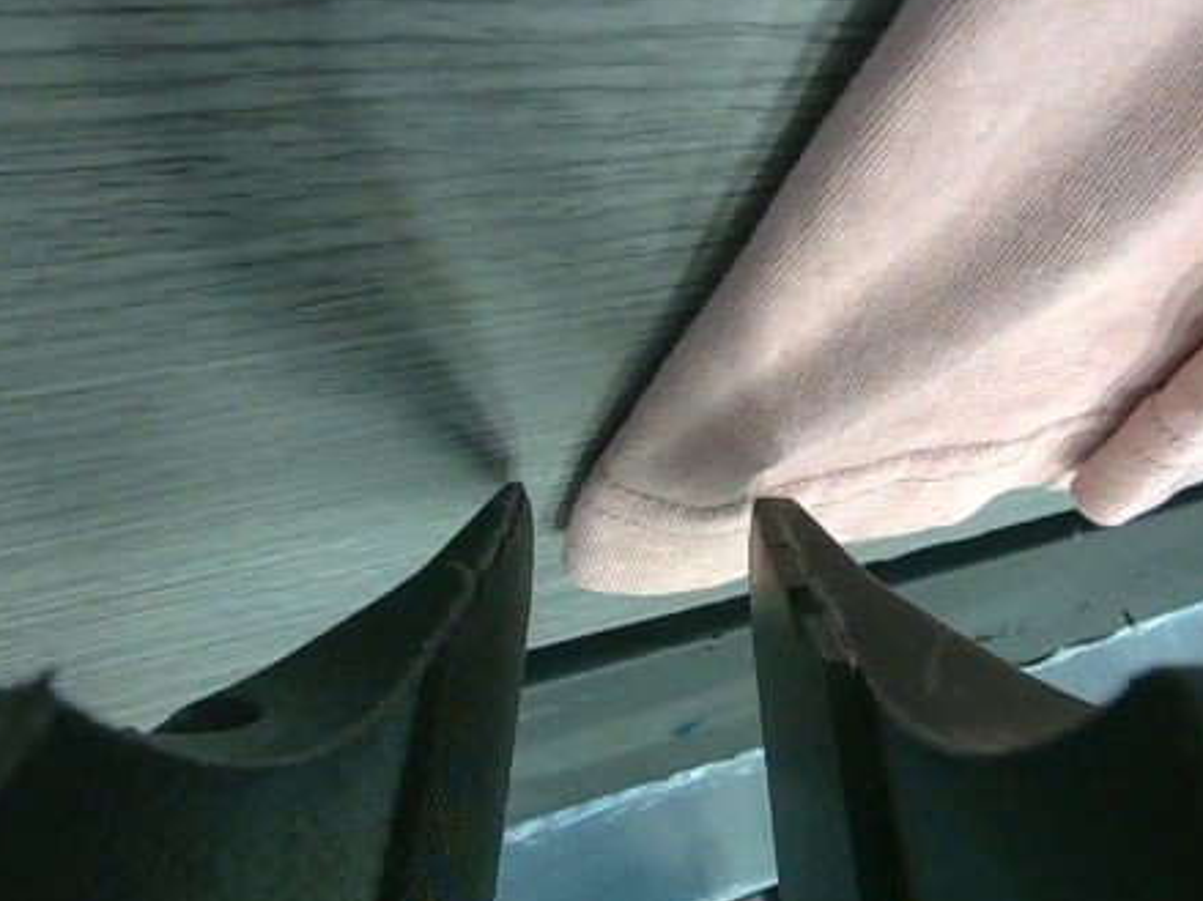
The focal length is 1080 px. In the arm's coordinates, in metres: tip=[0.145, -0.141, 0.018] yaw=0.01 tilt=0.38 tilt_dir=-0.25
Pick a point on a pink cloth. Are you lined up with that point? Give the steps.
Pink cloth: at (1171, 201)
Going straight down, the gripper lands at: (637, 486)
Error right in the image: about 0.066 m
Error up in the image: about 0.038 m
Image right, in the arm's axes = (cos(yaw), sin(yaw)) = (cos(0.01), sin(0.01)) = (1.000, 0.010)
Image up, in the arm's axes = (-sin(yaw), cos(yaw)) = (-0.010, 1.000)
Move = error right * image right + error up * image up = 0.066 * (1.000, 0.010) + 0.038 * (-0.010, 1.000) = (0.066, 0.039) m
New position = tip + move = (0.145, -0.141) + (0.066, 0.039) = (0.211, -0.102) m
Distance to move = sqrt(0.066^2 + 0.039^2) = 0.077 m
Lined up (within 0.02 m)? 0.077 >= 0.02, so no
